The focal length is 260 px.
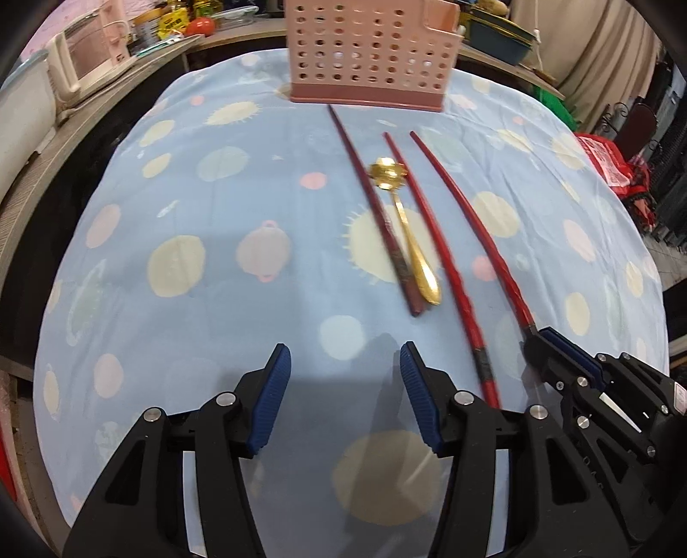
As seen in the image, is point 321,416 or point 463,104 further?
point 463,104

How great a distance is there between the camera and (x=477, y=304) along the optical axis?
14.9cm

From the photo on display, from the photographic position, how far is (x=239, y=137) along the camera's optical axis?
0.21 metres

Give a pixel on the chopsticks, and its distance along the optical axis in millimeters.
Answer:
(442,244), 165 millimeters

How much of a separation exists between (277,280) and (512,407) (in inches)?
6.28

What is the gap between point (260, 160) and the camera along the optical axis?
199 millimetres

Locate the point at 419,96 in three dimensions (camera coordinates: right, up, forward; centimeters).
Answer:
(8.7, 21.1, 24.3)

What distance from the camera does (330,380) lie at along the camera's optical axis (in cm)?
12.5

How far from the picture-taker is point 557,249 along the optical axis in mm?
172

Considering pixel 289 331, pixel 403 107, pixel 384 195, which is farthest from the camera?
pixel 403 107

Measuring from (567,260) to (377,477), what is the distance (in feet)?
0.72

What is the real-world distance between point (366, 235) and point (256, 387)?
116 millimetres

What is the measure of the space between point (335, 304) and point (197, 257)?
0.10m

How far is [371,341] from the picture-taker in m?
0.14

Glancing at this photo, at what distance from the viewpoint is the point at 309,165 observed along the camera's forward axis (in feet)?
0.65

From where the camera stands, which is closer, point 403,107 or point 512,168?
point 512,168

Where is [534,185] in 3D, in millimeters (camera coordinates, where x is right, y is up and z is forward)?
(196, 96, 207)

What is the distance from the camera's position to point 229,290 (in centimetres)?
14.6
